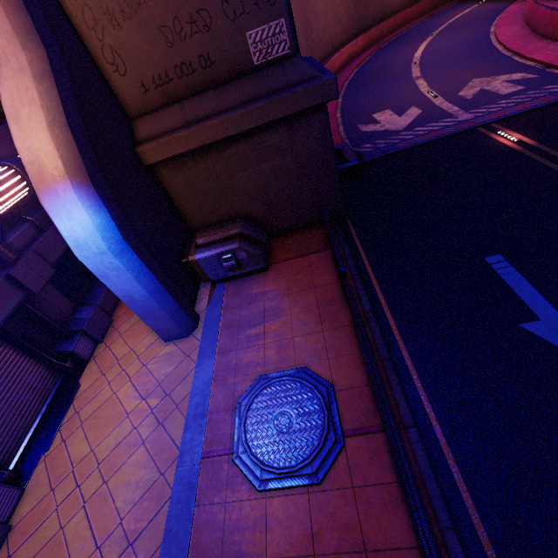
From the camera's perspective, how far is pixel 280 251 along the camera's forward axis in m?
8.95

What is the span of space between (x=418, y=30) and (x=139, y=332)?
3785 cm

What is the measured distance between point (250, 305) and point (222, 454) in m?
3.55

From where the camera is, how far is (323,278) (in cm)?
754

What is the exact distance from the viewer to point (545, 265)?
609 centimetres

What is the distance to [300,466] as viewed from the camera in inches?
179

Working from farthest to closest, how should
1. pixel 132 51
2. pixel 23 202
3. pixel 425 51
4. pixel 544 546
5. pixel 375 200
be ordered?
pixel 425 51, pixel 375 200, pixel 23 202, pixel 132 51, pixel 544 546

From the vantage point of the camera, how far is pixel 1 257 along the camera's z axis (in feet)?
21.4

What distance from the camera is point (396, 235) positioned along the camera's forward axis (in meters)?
8.14

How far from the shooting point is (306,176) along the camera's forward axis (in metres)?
8.23

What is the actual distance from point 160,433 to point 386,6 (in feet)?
142

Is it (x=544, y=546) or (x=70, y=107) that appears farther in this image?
(x=70, y=107)

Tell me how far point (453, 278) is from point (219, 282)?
634 centimetres

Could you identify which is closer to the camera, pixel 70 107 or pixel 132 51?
pixel 70 107

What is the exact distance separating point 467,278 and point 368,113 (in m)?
13.3

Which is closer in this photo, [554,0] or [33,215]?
[33,215]

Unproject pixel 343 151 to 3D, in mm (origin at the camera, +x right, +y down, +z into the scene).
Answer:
(2850, -5605, 12242)

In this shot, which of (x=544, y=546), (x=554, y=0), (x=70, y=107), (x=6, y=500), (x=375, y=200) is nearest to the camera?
(x=544, y=546)

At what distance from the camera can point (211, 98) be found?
702 cm

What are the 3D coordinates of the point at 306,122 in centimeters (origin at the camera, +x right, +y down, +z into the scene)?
(71, -406, 725)

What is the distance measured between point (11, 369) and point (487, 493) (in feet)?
31.8

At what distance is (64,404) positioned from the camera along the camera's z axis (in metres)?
7.08

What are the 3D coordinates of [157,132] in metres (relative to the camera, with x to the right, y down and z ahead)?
(-3.18, -3.82, 7.30)
